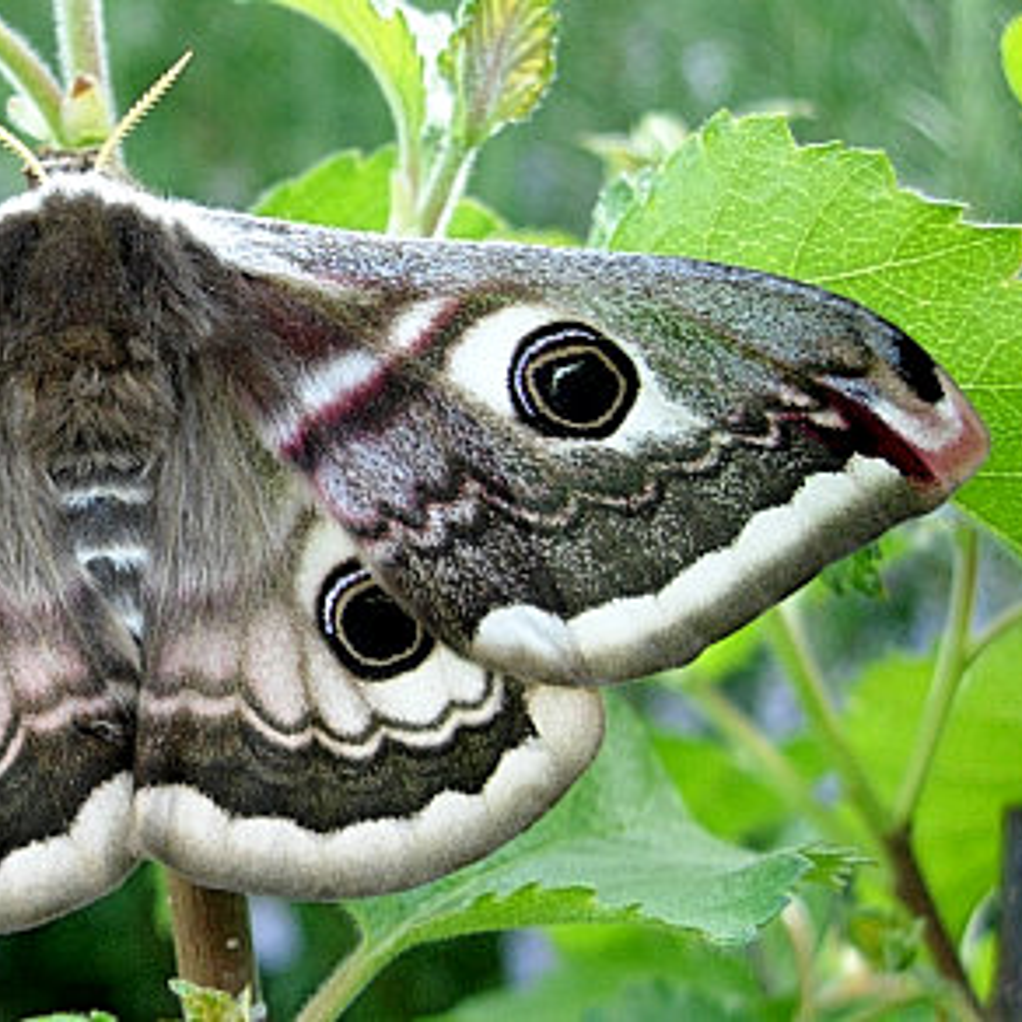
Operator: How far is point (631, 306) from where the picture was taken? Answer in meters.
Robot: about 0.134 m
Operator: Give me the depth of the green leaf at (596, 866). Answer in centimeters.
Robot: about 15.0 cm
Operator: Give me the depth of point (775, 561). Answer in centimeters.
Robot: about 13.0 cm
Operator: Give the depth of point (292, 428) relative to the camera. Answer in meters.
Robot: about 0.140 m
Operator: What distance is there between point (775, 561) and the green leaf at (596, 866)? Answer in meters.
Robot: about 0.025 m
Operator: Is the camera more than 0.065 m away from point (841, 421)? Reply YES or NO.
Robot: YES
